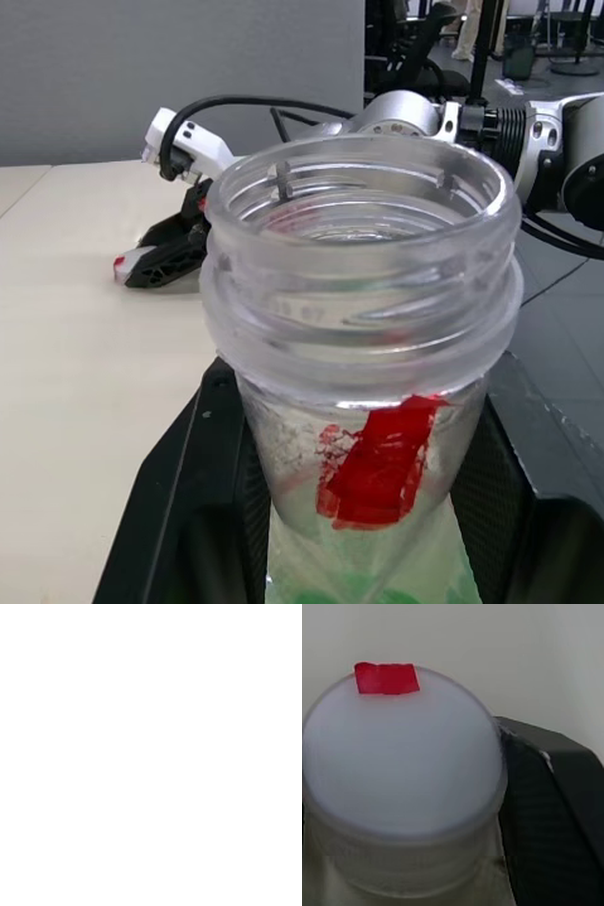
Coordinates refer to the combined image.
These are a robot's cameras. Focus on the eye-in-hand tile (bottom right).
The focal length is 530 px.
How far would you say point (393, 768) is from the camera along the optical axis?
0.270ft

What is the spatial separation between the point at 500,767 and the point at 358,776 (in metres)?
0.02

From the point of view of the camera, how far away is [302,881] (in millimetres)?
89

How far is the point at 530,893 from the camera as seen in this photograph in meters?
0.08

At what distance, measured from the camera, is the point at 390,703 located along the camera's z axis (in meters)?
0.09

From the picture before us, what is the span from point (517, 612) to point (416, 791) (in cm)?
7.0

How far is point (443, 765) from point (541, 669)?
5.1 cm

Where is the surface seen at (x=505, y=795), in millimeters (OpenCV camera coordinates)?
(8, 6, 88)

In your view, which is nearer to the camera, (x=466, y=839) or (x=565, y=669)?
(x=466, y=839)

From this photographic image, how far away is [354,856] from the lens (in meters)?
0.08

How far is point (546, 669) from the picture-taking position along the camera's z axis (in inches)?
4.92

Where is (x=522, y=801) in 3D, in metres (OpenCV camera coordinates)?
(0.009, 0.006, 0.081)

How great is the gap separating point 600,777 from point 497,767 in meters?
0.02

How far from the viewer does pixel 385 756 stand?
0.08m

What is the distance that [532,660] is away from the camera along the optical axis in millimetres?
126
